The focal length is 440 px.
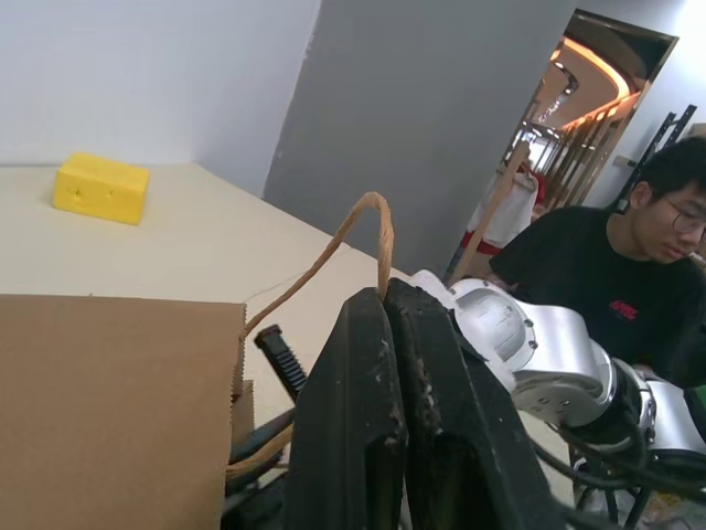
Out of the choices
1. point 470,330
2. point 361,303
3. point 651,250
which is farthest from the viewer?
point 651,250

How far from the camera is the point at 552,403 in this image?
0.255 metres

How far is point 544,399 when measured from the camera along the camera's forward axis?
0.252 metres

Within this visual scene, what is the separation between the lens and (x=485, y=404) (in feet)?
0.206

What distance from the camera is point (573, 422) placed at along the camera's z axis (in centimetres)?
26.9

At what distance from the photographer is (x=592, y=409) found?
10.15 inches

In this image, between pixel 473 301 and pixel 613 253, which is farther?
pixel 613 253

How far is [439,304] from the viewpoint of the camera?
0.081 m

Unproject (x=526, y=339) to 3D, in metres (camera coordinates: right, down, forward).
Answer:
(0.096, 0.040, 0.238)

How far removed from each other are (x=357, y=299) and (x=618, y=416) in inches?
10.17

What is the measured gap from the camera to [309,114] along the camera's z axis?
98.5 cm

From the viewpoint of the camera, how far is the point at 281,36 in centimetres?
86.0

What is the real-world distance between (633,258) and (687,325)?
0.170m

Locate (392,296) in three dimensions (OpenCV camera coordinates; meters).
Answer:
(0.008, 0.006, 0.086)

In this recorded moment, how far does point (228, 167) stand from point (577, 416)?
834 mm

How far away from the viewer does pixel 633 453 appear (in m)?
0.261

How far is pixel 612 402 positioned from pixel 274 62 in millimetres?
854

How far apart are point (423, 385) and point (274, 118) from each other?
0.986 metres

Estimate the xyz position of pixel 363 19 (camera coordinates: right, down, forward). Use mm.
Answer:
(22, -526, 915)

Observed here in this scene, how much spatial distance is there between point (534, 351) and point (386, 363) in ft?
0.660

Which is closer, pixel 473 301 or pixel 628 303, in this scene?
pixel 473 301

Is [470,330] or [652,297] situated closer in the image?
[470,330]

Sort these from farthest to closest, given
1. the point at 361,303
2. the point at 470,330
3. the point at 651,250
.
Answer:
1. the point at 651,250
2. the point at 470,330
3. the point at 361,303
